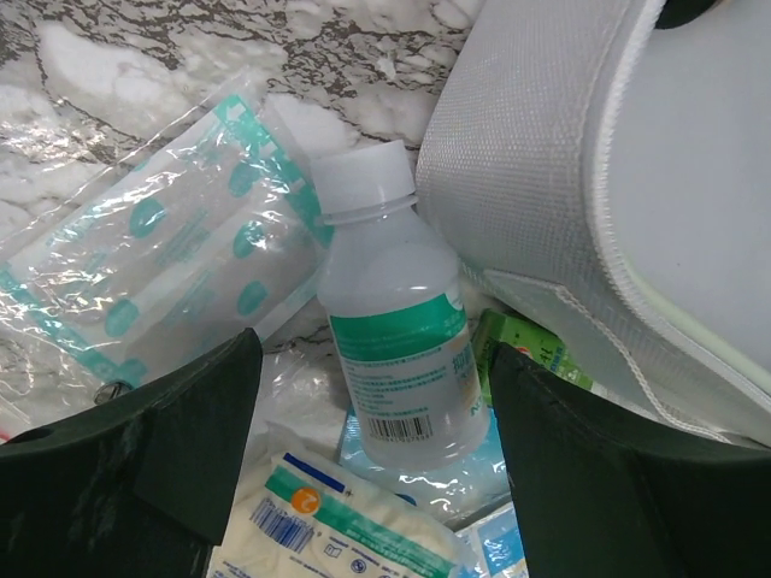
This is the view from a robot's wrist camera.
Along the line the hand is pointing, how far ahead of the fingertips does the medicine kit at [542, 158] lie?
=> 6 mm
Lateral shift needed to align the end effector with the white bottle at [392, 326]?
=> right 7 mm
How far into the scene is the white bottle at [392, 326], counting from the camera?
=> 134 mm
